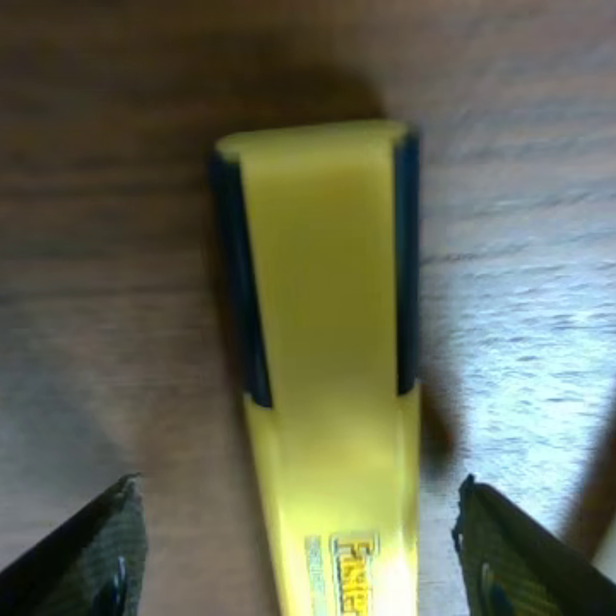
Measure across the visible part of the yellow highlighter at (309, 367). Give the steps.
True size ≈ 2.2 cm
Endpoints: (243, 367), (416, 367)
Size in the image = 416 − 243 = 173 px
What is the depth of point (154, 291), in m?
0.081
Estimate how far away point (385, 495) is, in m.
0.082
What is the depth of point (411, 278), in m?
0.066
